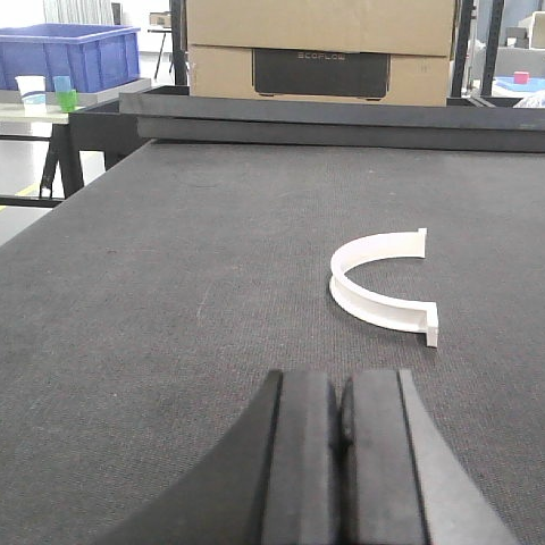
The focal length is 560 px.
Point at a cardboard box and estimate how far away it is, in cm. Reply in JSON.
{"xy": [320, 25], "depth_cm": 99.4}
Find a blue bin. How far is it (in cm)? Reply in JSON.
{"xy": [58, 55], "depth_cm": 150.7}
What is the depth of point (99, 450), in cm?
32.1
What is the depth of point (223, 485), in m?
0.076
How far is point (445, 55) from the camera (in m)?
1.014
